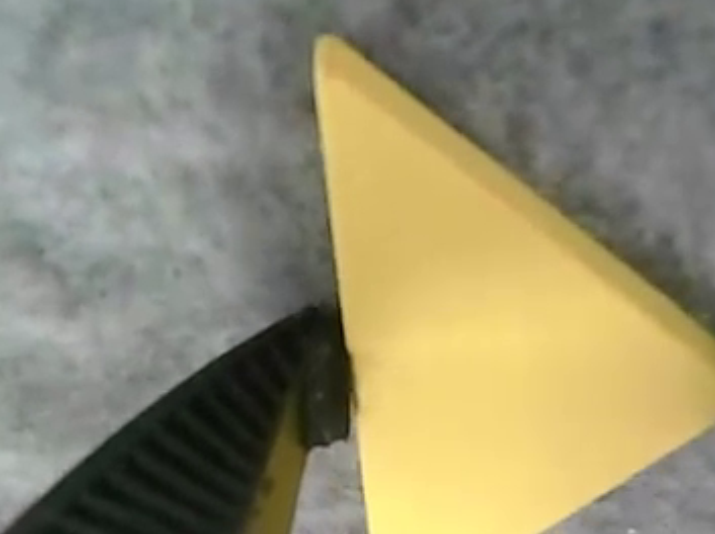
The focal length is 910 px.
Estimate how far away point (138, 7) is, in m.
0.090
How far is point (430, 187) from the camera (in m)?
0.097
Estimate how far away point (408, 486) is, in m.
0.122
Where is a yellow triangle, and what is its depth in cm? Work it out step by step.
Location: (529, 375)
Opposite edges: (346, 333), (662, 295)
Apparent size = √((662 − 346)² + (333 − 295)²) = 318 px
True size ≈ 3.7 cm
Depth = focal length × true size / apparent size = 910 × 3.7 / 318 = 10.6 cm
